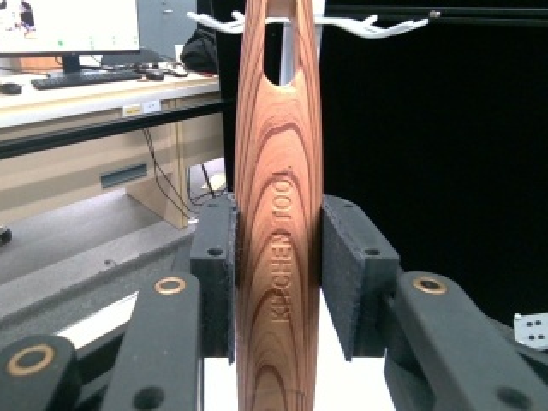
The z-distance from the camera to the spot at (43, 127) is 1.20 m.
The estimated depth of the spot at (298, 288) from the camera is 0.10 m.
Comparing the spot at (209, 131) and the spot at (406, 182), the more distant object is the spot at (209, 131).
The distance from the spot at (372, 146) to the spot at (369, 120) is 0.07 m.
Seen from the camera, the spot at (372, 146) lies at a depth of 1.08 m.
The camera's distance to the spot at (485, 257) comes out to 0.97 m.
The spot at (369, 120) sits 1.07 m from the camera.
